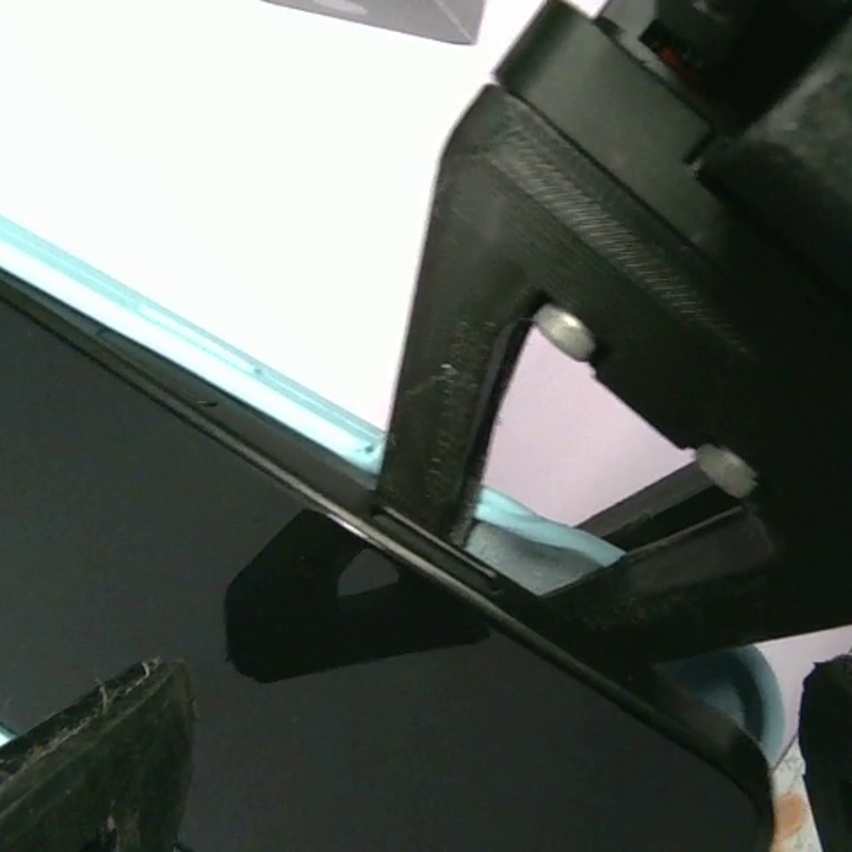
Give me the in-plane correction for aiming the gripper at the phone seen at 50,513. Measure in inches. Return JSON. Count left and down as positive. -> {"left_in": 2.4, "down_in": -0.6}
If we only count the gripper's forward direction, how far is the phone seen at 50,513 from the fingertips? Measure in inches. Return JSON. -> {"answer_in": 0.7}
